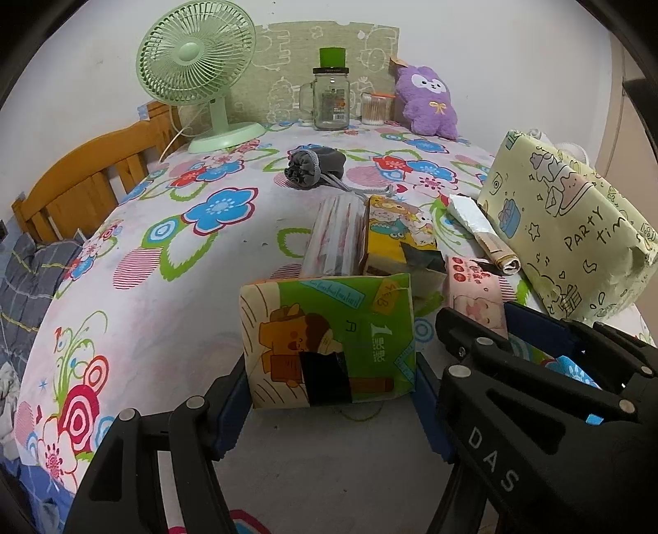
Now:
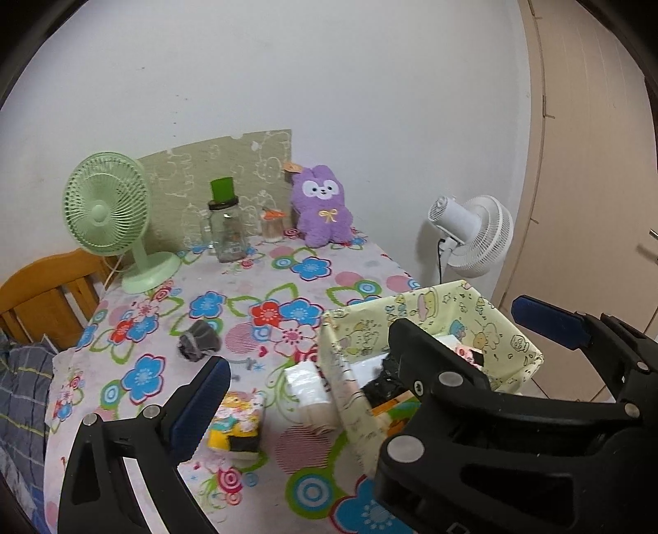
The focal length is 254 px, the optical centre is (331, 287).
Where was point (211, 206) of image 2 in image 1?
[316, 70]
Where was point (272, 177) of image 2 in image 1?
[375, 66]
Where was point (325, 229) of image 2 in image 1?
[435, 119]
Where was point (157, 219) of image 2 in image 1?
[240, 91]
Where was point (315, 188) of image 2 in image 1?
[424, 81]
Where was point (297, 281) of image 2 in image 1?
[415, 150]
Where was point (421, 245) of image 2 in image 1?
hidden
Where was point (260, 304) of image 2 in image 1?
[381, 157]
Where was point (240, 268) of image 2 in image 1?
[344, 134]
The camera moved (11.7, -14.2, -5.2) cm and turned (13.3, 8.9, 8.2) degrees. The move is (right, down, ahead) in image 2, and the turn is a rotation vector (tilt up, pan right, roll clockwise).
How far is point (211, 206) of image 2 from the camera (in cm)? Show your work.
Match in image 1: (316, 70)
Lens distortion: too large to triangulate
Depth by eye: about 47.3 cm
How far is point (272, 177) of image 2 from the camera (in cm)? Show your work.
Match in image 1: (375, 66)
Lens distortion: too large to triangulate
Depth by eye: about 61.0 cm
